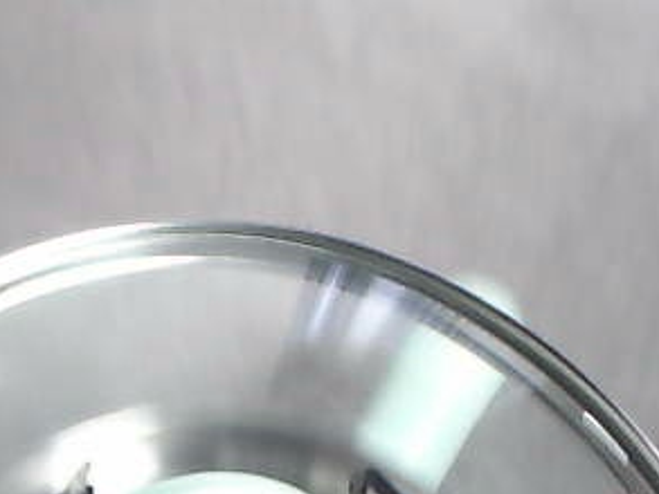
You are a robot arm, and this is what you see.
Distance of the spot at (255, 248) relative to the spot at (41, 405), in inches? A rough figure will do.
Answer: 2 in
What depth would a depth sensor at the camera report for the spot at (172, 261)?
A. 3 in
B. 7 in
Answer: B
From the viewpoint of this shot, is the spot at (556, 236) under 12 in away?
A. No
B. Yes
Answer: A
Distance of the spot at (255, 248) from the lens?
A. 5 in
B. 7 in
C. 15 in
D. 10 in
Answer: B
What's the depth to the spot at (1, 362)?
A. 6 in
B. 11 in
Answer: A
